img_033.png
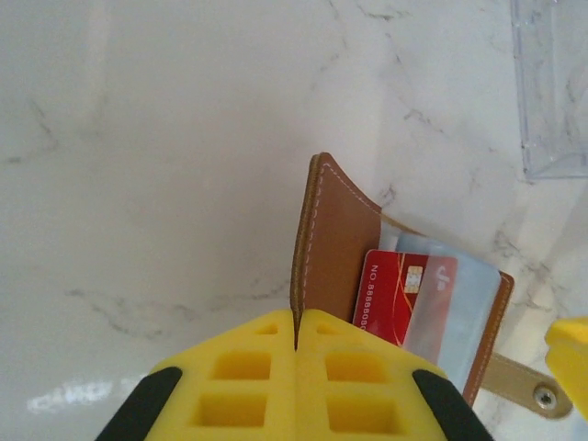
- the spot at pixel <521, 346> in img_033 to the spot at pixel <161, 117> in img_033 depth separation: 112 mm
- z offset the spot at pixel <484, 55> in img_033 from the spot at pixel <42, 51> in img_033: 79 mm
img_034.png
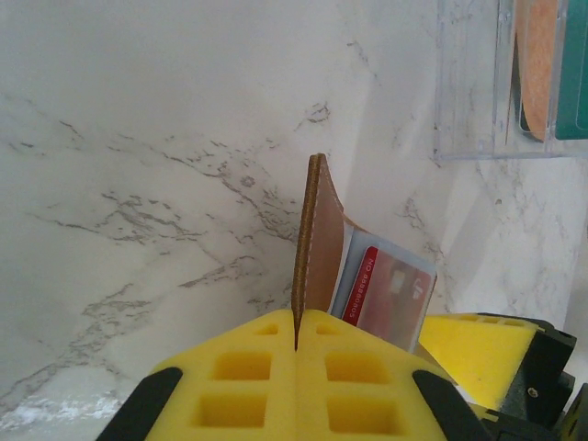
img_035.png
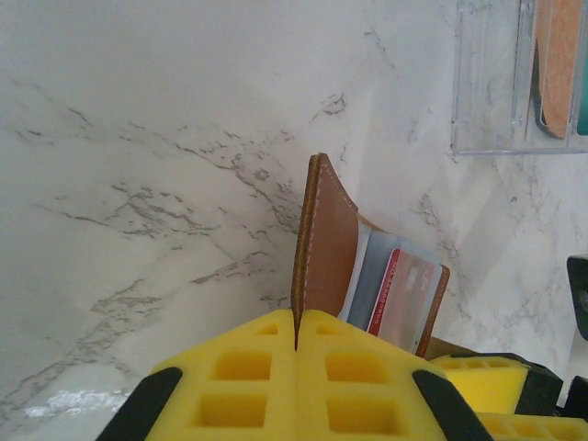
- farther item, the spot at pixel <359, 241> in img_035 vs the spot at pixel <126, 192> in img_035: the spot at pixel <359, 241> in img_035
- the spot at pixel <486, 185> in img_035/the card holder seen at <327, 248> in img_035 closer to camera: the card holder seen at <327, 248> in img_035
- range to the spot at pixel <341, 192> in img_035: 118 mm
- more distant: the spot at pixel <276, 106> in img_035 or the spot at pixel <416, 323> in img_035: the spot at pixel <416, 323> in img_035
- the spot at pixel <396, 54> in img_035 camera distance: 163 mm
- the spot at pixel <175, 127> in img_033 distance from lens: 108 mm
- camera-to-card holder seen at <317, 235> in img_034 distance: 107 mm
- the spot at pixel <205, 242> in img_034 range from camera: 118 mm
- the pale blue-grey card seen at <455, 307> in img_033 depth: 158 mm
